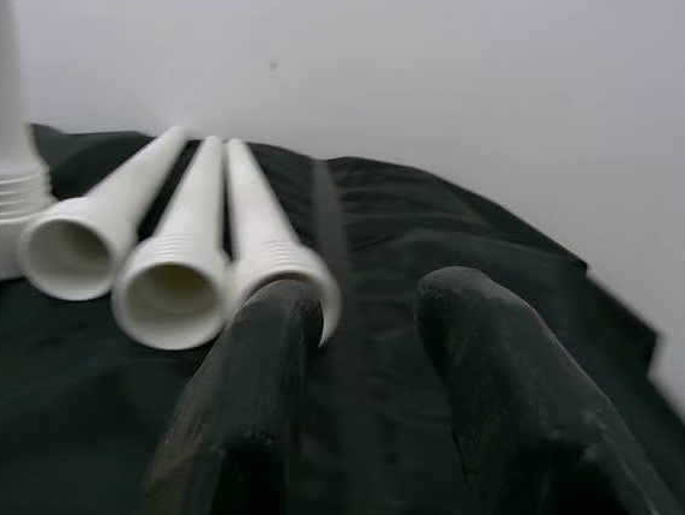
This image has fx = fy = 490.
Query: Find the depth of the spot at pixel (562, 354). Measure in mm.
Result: About 66 mm.
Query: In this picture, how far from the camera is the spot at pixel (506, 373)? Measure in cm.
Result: About 6.5 cm.
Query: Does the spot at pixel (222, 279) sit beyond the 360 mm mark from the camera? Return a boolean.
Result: False
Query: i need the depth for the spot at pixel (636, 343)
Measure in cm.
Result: About 22.6 cm.
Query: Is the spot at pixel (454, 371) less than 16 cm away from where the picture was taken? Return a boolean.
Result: True
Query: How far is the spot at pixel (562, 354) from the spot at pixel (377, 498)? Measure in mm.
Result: About 102 mm.
